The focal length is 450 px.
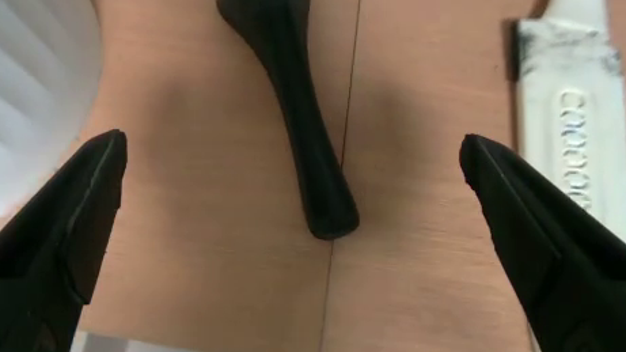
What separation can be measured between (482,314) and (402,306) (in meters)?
0.032

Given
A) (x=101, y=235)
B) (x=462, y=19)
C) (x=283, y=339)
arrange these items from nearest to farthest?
(x=101, y=235), (x=283, y=339), (x=462, y=19)

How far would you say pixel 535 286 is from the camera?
9.8 centimetres

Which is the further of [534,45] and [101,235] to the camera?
[534,45]

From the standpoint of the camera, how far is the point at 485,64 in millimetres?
222

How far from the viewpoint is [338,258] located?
0.187m

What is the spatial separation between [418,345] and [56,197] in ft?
0.475

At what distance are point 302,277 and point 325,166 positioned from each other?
0.153 feet

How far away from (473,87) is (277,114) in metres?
0.094

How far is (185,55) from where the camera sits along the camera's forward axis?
213 mm

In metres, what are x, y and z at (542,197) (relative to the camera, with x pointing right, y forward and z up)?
(0.050, 0.102, -0.005)

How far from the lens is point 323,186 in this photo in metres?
0.184

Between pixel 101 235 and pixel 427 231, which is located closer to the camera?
pixel 101 235

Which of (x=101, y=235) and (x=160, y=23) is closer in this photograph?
(x=101, y=235)

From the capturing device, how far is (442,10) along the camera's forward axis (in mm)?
230

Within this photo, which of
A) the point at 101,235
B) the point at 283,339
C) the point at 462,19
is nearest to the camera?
the point at 101,235

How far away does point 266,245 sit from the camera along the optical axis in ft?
0.612

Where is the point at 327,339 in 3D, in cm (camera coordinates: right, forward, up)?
(0.5, 17.8, -6.4)

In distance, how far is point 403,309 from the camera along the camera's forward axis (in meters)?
0.183

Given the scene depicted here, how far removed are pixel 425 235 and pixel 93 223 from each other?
137 mm

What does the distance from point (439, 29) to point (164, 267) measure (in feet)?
0.568

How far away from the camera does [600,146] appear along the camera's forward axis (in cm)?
20.9

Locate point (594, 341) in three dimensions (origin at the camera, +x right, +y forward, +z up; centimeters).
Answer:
(4.9, 8.4, -2.9)
